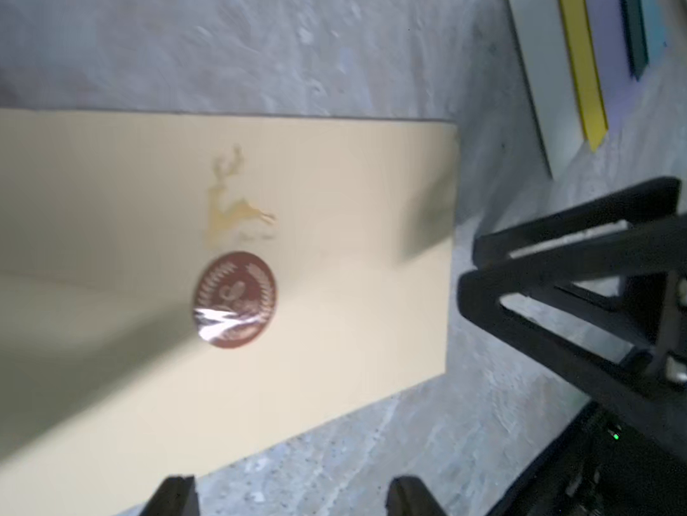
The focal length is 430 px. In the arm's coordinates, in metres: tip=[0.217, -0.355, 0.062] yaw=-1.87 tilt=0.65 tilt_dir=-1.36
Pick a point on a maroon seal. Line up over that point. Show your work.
Maroon seal: at (233, 300)
Spot straight below the gripper: (200, 392)
Error right in the picture ~ 0.012 m
Error up in the picture ~ 0.027 m
Picture right, in the arm's axes = (cos(yaw), sin(yaw)) = (cos(-1.87), sin(-1.87)) = (-0.295, -0.956)
Picture up, in the arm's axes = (-sin(yaw), cos(yaw)) = (0.956, -0.295)
Move = error right * picture right + error up * picture up = 0.012 * (-0.295, -0.956) + 0.027 * (0.956, -0.295) = (0.022, -0.019) m
New position = tip + move = (0.217, -0.355) + (0.022, -0.019) = (0.239, -0.374) m
Distance to move = sqrt(0.022**2 + (-0.019)**2) = 0.029 m
Lined up before moving (within 0.02 m)? 0.029 >= 0.02, so no
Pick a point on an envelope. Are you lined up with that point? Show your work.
Envelope: at (20, 258)
Spot straight below the gripper: (200, 392)
Error right in the picture ~ -0.046 m
Error up in the picture ~ 0.047 m
Picture right, in the arm's axes = (cos(yaw), sin(yaw)) = (cos(-1.87), sin(-1.87)) = (-0.295, -0.956)
Picture up, in the arm's axes = (-sin(yaw), cos(yaw)) = (0.956, -0.295)
Move = error right * picture right + error up * picture up = -0.046 * (-0.295, -0.956) + 0.047 * (0.956, -0.295) = (0.059, 0.030) m
New position = tip + move = (0.217, -0.355) + (0.059, 0.030) = (0.276, -0.325) m
Distance to move = sqrt(0.059**2 + 0.030**2) = 0.066 m
Lined up (within 0.02 m)? 0.066 >= 0.02, so no
